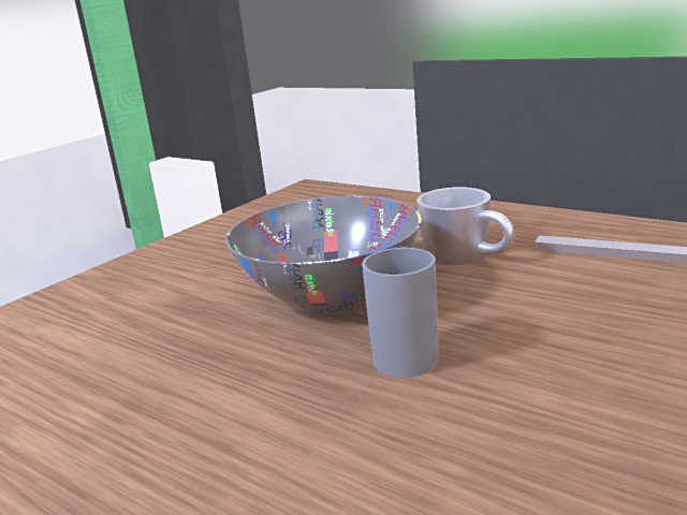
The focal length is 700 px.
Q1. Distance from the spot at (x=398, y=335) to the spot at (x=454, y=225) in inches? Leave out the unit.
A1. 8.2

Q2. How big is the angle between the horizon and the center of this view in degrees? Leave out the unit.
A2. 22

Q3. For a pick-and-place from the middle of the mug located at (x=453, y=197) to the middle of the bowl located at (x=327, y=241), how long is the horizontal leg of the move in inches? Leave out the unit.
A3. 6.1

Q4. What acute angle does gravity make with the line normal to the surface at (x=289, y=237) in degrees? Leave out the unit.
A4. 55

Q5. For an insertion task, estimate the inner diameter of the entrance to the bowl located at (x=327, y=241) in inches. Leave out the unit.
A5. 6.7

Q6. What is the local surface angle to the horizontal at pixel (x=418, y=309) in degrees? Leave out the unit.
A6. 89

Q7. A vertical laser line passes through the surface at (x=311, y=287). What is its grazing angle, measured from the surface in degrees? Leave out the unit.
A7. 31

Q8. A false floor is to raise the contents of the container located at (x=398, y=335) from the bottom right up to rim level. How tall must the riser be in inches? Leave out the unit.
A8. 3.1

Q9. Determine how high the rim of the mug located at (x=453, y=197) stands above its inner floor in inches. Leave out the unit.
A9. 2.3

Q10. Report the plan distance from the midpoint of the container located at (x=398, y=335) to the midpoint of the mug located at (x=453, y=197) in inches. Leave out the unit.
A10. 8.6

